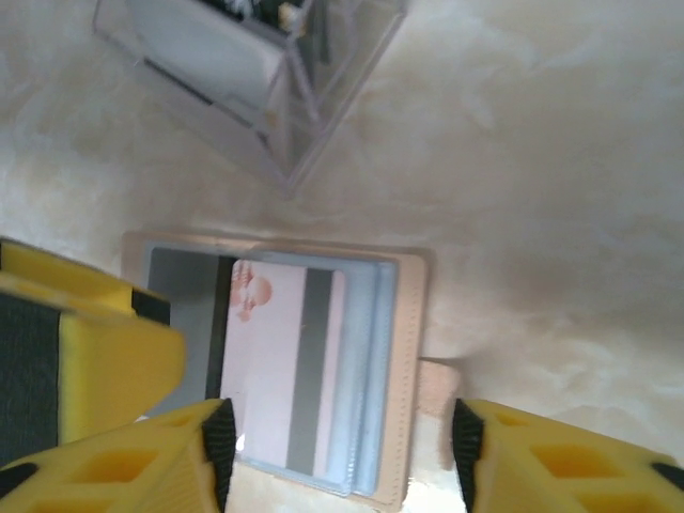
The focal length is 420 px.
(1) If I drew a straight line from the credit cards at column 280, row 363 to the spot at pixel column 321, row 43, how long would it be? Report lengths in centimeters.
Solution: About 12.9cm
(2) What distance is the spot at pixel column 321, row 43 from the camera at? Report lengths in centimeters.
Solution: About 15.3cm
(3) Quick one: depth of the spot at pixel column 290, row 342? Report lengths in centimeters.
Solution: About 18.2cm
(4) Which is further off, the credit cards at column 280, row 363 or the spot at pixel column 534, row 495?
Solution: The credit cards at column 280, row 363
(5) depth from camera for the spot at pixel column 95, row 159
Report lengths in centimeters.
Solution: About 24.2cm
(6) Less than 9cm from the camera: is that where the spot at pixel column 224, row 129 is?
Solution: No
